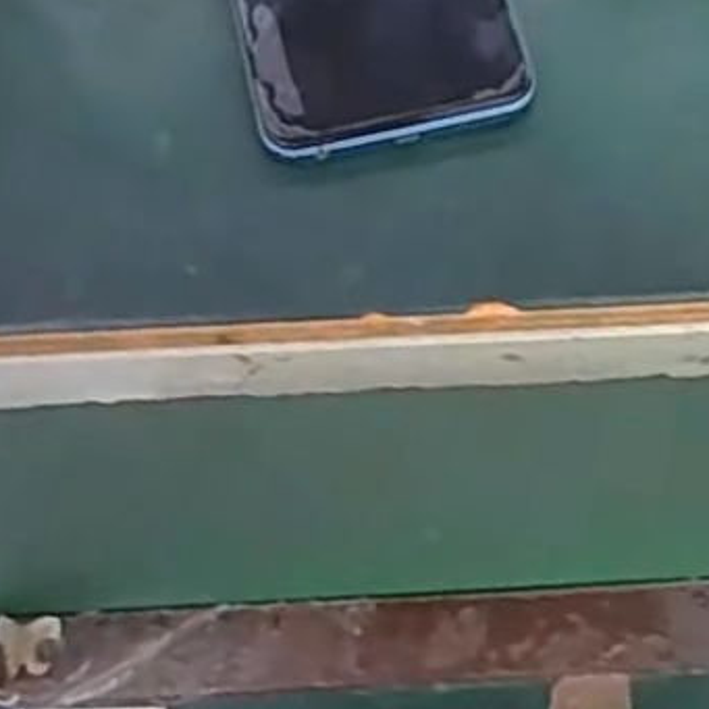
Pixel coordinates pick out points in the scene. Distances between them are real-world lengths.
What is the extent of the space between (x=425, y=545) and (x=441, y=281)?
581 mm

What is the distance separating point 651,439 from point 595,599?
0.15 meters

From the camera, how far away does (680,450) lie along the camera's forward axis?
82.6 cm

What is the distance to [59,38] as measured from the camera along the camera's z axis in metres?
0.34

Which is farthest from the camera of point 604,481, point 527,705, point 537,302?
point 604,481

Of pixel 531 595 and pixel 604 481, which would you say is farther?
pixel 604 481

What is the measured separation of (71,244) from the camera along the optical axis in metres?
0.32

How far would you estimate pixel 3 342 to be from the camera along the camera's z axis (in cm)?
31.8

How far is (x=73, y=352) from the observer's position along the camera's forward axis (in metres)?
0.32

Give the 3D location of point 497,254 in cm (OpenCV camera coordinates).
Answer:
(3.7, -2.6, 31.4)

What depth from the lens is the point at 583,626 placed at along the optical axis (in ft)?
2.36

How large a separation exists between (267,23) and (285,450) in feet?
1.83

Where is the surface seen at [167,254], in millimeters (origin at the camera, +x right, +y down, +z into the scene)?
(-49, -26, 323)

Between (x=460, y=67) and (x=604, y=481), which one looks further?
(x=604, y=481)

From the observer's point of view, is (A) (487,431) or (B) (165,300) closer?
(B) (165,300)

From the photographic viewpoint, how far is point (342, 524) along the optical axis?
0.88 m

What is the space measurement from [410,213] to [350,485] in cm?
56.9

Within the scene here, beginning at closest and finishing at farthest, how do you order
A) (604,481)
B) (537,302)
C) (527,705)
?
(537,302) < (527,705) < (604,481)

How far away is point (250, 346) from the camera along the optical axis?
32.1 centimetres

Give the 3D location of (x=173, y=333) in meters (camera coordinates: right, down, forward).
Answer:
(-0.046, -0.005, 0.317)

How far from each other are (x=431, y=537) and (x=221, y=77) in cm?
58.1

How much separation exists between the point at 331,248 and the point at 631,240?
0.257 ft

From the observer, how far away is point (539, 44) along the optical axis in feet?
1.08
